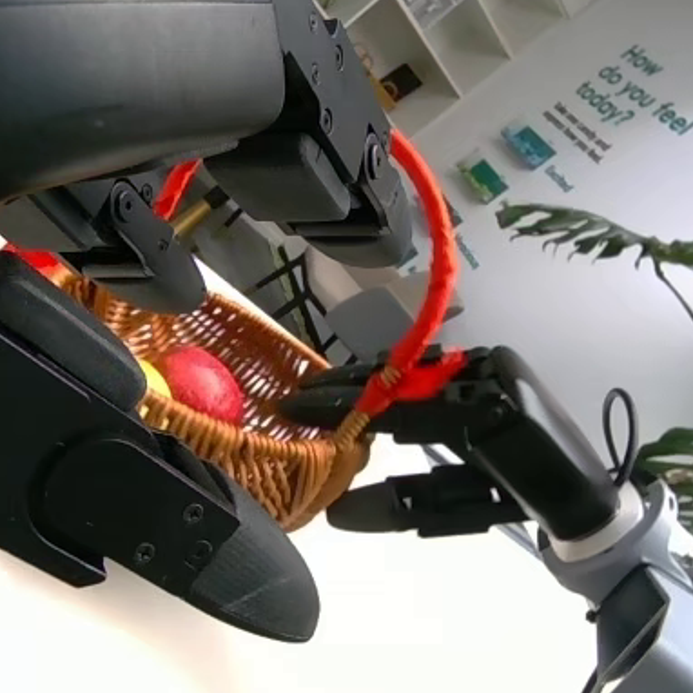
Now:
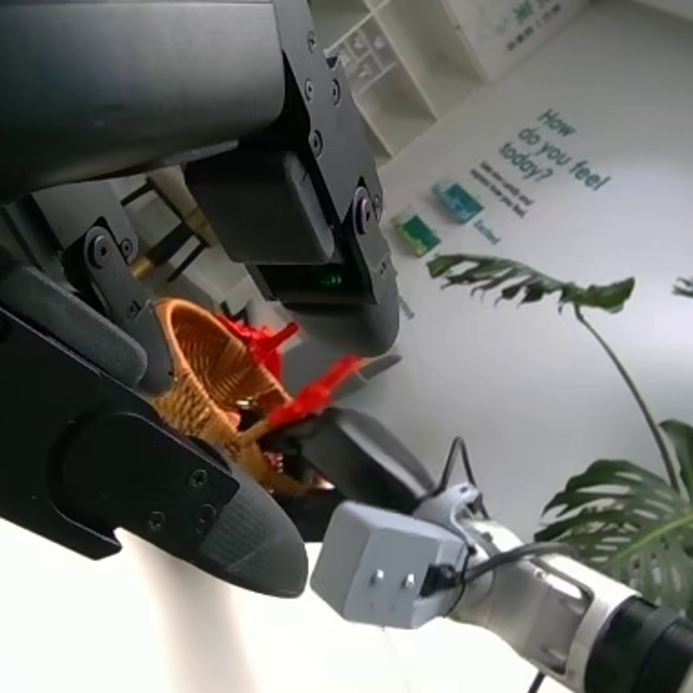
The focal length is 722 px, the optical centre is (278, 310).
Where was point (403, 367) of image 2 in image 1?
[464, 318]
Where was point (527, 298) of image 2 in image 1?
[603, 253]
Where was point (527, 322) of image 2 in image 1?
[601, 277]
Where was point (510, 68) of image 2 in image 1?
out of view
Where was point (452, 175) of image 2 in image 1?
[523, 117]
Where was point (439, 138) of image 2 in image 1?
[512, 77]
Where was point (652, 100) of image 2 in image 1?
out of view
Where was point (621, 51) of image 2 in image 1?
out of view
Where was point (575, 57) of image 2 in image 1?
out of view
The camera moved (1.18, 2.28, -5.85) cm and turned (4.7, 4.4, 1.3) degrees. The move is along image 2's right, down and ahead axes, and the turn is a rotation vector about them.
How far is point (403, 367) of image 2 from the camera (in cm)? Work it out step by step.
In image 1: (464, 318)
Lens distortion: small
Corrected for the turn = (464, 318) rotated by (-4.7, -4.4, -1.3) degrees = (407, 373)
Shift in y = 373 - 367 = 6 px, too small to triangulate
Depth: about 346.7 cm
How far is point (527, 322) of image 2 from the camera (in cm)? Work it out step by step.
In image 1: (601, 277)
Lens distortion: small
Corrected for the turn = (601, 277) rotated by (-4.7, -4.4, -1.3) degrees = (536, 330)
Shift in x = 536 - 527 = 9 px, too small to triangulate
Depth: about 320.8 cm
